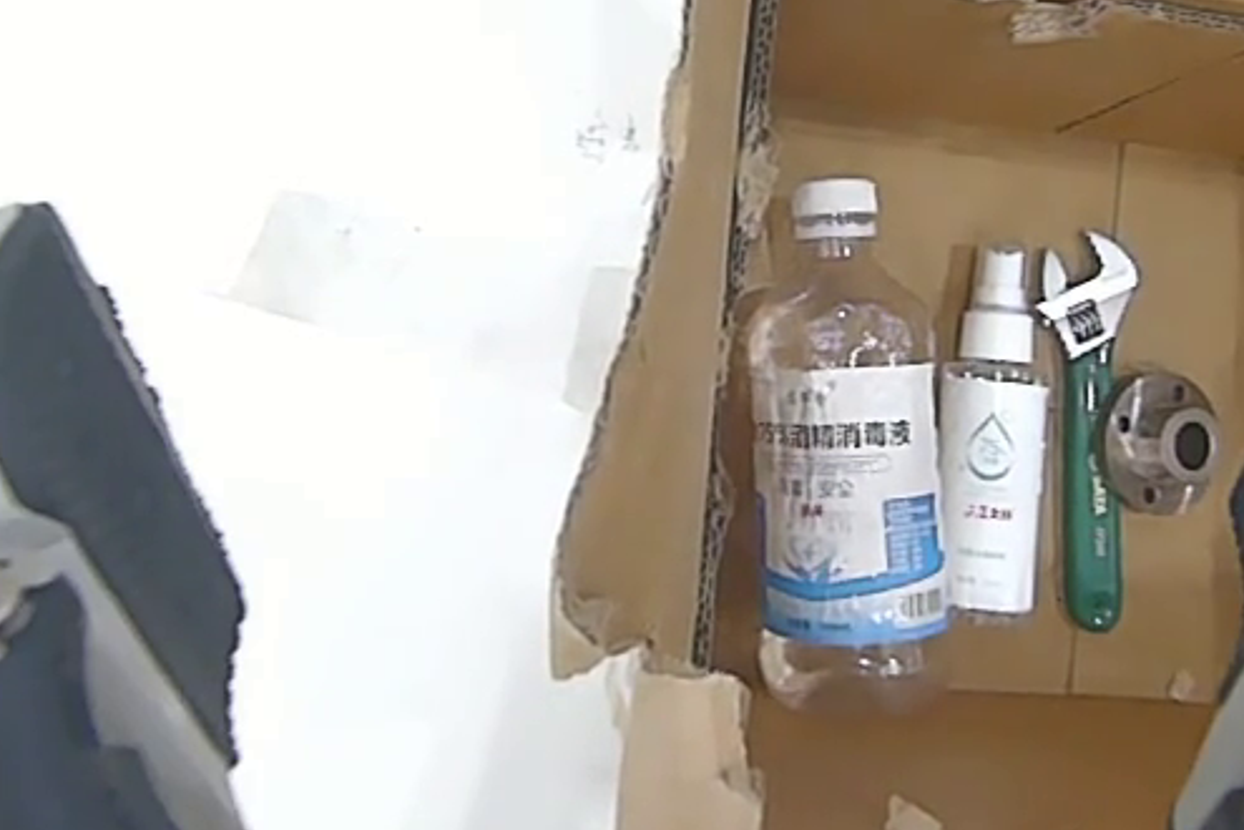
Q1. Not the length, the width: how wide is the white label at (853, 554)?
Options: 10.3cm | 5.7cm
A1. 5.7cm

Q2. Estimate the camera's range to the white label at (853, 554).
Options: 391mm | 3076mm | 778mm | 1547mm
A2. 391mm

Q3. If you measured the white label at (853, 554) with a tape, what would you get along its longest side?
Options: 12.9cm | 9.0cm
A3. 9.0cm

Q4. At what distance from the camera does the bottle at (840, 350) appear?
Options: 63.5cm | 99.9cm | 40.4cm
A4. 40.4cm

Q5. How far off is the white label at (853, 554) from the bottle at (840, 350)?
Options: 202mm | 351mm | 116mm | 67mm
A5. 67mm

